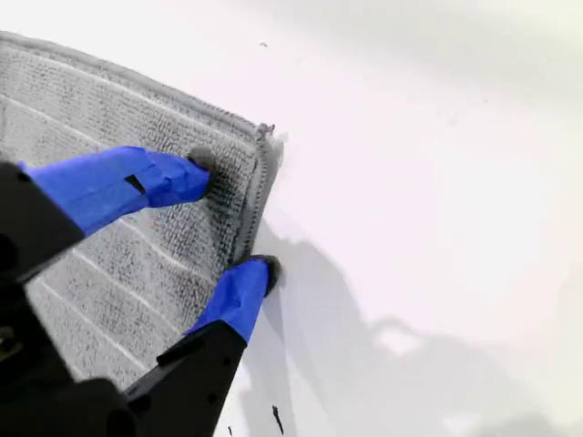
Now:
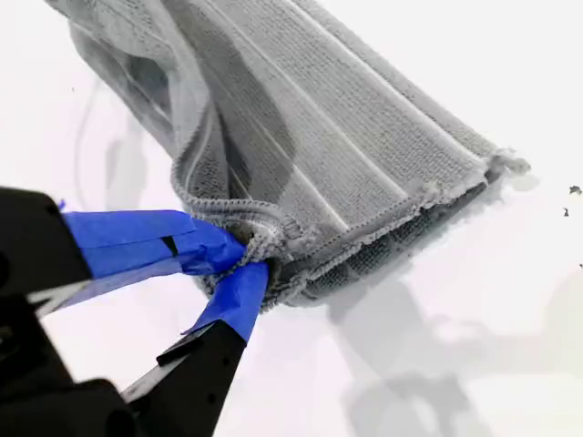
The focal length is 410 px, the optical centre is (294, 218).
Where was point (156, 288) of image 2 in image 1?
out of view
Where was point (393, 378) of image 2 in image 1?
out of view
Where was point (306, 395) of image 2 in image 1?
out of view
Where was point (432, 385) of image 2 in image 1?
out of view
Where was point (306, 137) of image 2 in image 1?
out of view
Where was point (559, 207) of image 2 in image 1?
out of view
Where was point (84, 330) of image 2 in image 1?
out of view
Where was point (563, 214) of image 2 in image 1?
out of view
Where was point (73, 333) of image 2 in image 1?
out of view
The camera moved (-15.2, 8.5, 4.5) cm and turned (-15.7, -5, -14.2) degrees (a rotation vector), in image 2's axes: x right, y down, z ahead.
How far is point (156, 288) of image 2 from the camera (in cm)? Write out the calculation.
Match in image 1: out of view, so can't triangulate
Depth: about 30.0 cm
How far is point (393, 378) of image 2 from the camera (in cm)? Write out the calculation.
Match in image 1: out of view, so can't triangulate
Depth: about 19.1 cm
